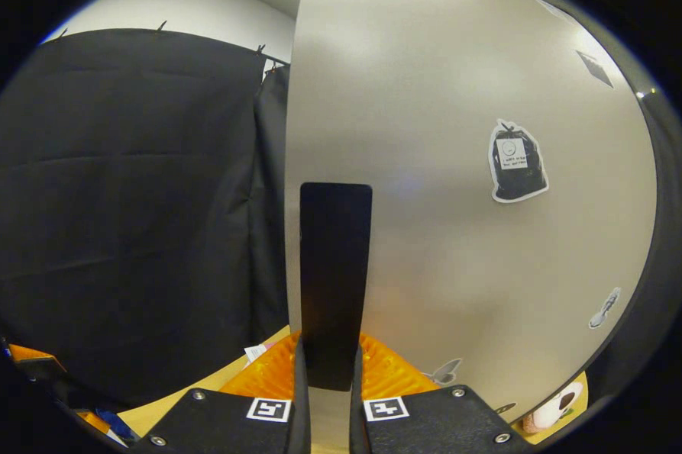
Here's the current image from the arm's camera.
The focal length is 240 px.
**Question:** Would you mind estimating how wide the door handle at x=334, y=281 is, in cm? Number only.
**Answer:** 3.3

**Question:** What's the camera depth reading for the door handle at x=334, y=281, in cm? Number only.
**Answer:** 11.6

